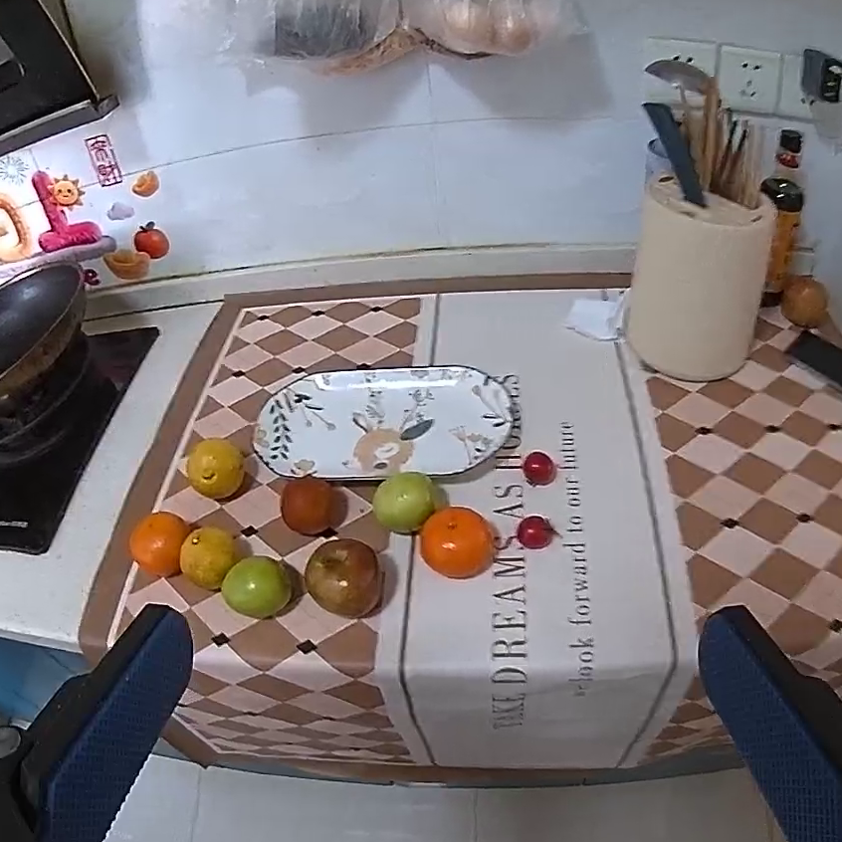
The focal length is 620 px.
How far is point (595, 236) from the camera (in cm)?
79.6
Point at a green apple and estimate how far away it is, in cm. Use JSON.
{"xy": [257, 586], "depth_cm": 49.5}
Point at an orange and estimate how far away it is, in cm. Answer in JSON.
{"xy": [456, 537], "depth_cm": 51.0}
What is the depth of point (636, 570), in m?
0.514
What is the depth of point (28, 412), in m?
0.646
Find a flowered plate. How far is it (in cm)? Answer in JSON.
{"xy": [356, 425], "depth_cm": 65.8}
